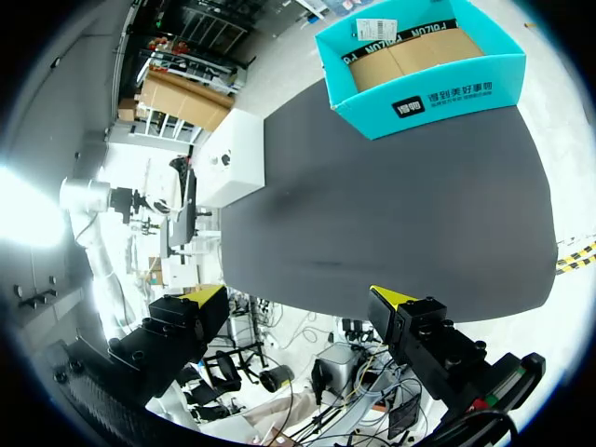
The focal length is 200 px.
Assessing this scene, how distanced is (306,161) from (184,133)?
220.58 inches

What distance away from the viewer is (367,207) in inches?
16.45

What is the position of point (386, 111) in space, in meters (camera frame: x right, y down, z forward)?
(0.160, -0.200, 0.297)

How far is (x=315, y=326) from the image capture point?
144.2 centimetres

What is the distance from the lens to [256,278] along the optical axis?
702 millimetres

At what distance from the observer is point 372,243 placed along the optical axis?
0.406 meters

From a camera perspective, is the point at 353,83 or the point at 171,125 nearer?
the point at 353,83

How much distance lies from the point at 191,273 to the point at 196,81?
3.701 meters

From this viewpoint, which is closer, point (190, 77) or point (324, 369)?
point (324, 369)

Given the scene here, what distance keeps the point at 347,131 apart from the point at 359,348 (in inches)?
46.93

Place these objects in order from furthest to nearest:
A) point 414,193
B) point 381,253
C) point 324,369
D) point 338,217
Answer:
1. point 324,369
2. point 338,217
3. point 381,253
4. point 414,193

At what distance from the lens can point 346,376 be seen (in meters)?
0.853

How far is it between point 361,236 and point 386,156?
0.186m

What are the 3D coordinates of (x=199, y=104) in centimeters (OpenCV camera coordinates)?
(-176.9, -204.0, 273.4)

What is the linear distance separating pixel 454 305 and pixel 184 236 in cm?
188.5

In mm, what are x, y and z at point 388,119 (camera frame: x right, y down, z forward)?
(175, -196, 322)

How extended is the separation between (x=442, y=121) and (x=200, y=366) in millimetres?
2342

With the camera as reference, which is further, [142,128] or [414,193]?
[142,128]

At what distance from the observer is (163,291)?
327.6 centimetres

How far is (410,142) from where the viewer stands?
1.139 feet

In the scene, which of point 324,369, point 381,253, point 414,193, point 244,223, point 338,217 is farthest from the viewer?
point 324,369

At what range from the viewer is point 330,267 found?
0.479 m

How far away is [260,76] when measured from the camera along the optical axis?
2.450 meters
